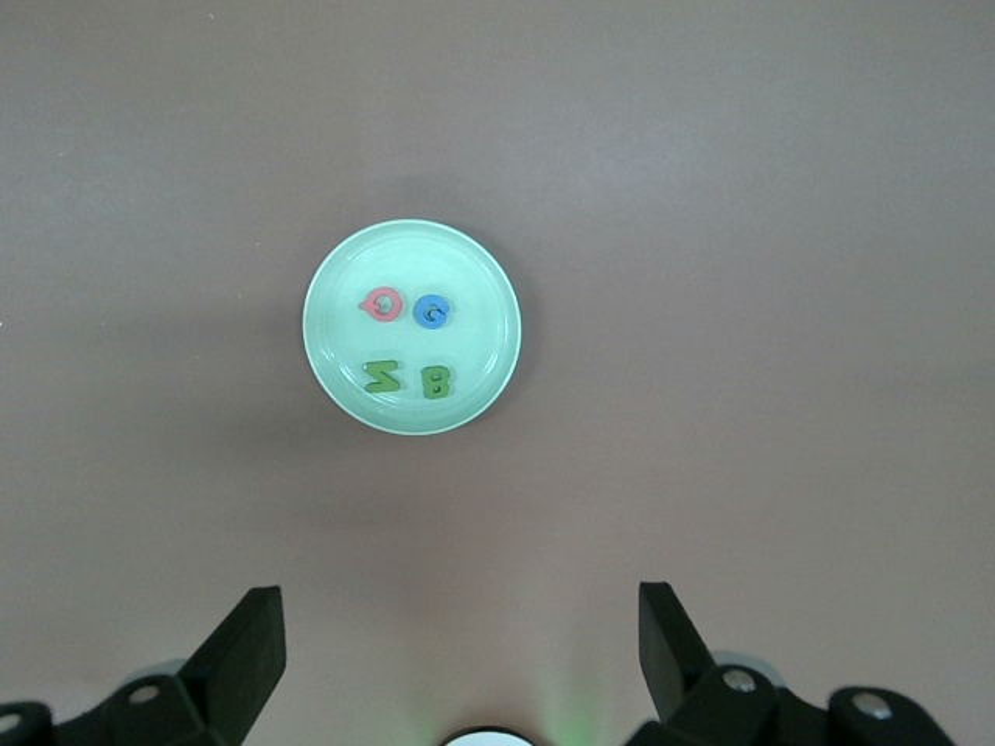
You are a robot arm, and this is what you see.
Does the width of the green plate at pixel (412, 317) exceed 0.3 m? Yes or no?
no
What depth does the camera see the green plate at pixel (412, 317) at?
565 mm
